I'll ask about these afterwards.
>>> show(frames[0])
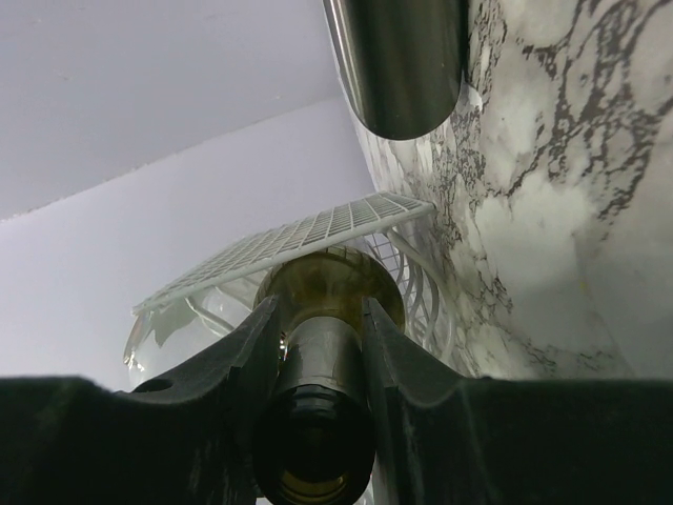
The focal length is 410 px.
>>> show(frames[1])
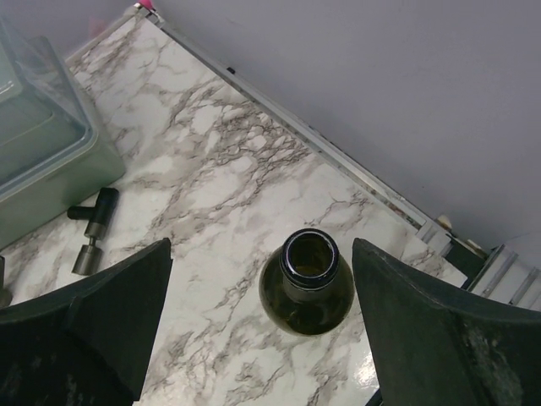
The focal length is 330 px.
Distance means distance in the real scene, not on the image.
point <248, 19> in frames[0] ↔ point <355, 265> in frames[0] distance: 0.416 m
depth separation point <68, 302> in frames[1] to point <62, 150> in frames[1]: 0.314 m
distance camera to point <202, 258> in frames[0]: 0.643 m
